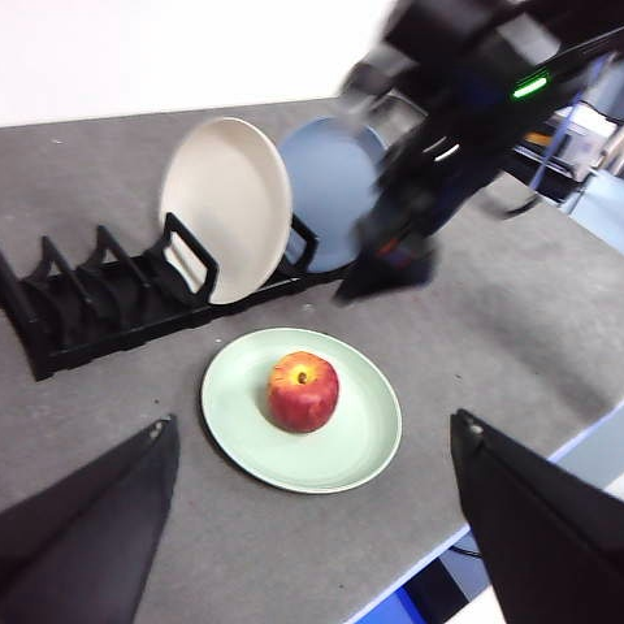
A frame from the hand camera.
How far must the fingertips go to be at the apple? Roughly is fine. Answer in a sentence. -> I estimate 410 millimetres.
